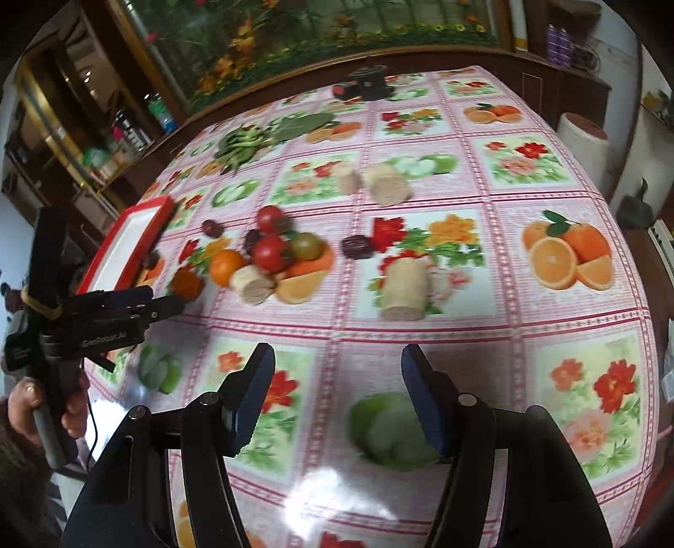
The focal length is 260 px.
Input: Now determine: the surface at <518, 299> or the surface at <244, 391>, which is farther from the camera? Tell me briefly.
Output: The surface at <518, 299>, by depth.
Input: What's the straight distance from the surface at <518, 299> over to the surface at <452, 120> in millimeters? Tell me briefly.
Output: About 269 millimeters.
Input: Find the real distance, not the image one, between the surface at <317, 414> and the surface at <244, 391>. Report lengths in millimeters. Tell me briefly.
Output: About 88 millimeters.
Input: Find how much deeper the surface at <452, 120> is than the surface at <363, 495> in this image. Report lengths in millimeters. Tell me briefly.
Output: Just about 163 millimeters.
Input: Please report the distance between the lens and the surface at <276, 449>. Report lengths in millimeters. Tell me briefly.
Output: 143 millimeters, roughly.
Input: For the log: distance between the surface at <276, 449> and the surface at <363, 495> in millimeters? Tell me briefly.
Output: Straight line: 65 millimeters.
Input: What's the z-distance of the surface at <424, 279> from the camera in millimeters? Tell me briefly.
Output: 157 millimeters, roughly.
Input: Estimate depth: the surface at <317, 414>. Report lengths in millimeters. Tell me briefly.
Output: Roughly 150 millimeters from the viewpoint.
